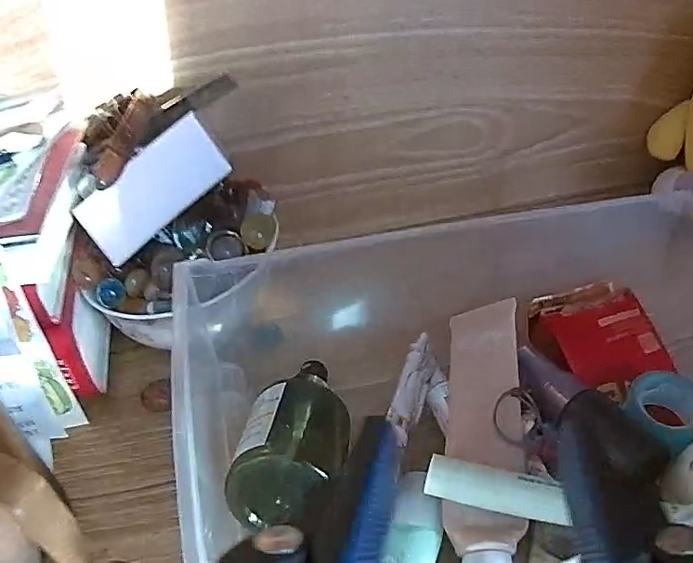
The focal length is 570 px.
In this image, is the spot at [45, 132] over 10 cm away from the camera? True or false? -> true
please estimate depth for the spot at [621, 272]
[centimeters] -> roughly 28.1 cm
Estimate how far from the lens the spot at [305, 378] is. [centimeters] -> roughly 22.4 cm
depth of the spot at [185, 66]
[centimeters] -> roughly 28.8 cm
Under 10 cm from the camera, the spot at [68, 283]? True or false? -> false
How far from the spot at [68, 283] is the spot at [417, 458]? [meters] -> roughly 0.185 m
